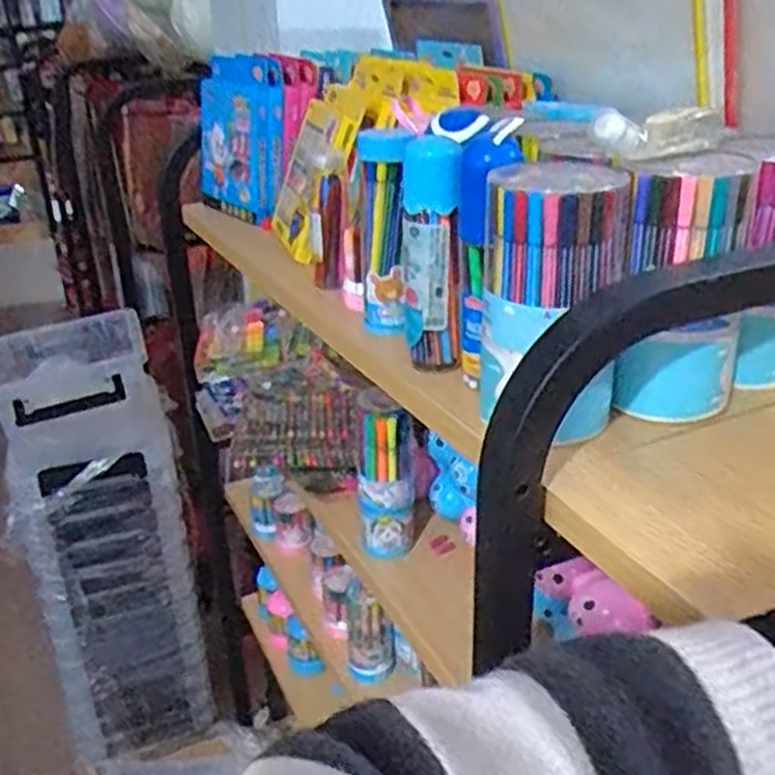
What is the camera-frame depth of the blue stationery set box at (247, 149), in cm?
112.6
